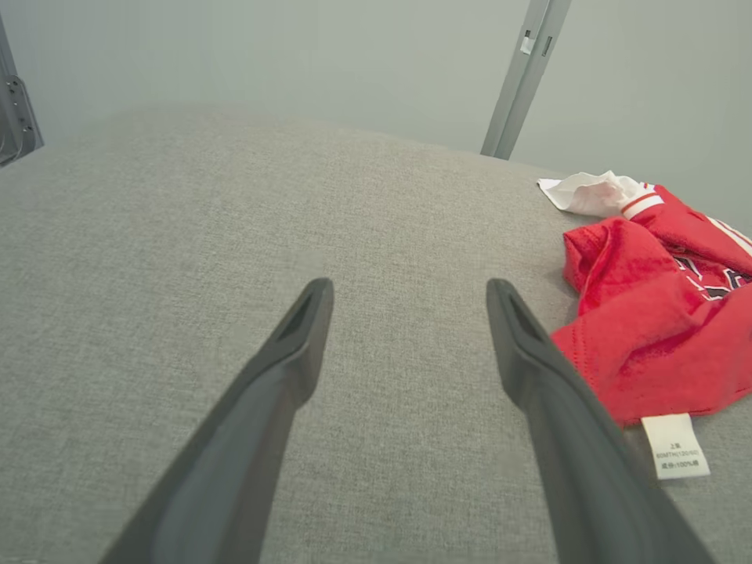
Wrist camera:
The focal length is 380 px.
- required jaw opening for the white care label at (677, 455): 2.5 cm
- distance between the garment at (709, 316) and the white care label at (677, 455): 9.1 cm
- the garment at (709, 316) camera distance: 23.1 cm
